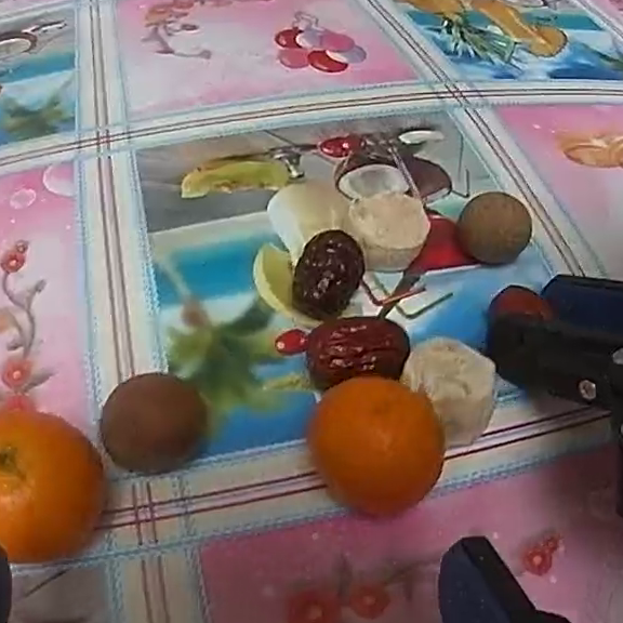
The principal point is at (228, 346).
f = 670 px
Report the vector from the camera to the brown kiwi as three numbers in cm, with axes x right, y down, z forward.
(-1.5, 1.2, 15.1)
